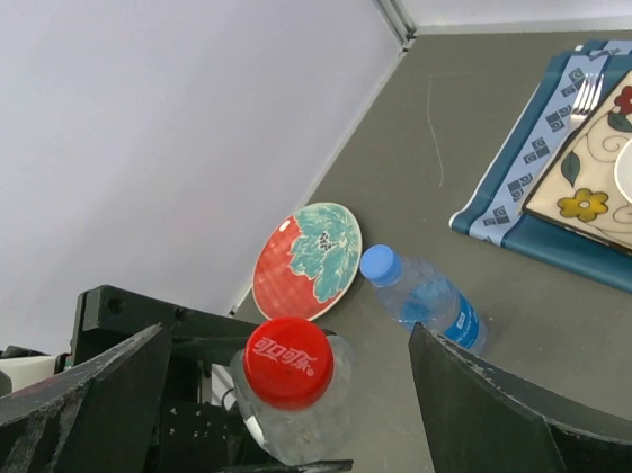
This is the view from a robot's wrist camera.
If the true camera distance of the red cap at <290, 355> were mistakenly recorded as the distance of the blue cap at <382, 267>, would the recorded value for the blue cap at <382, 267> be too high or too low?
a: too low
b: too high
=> a
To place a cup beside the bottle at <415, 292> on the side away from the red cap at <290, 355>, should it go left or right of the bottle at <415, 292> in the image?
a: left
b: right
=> b
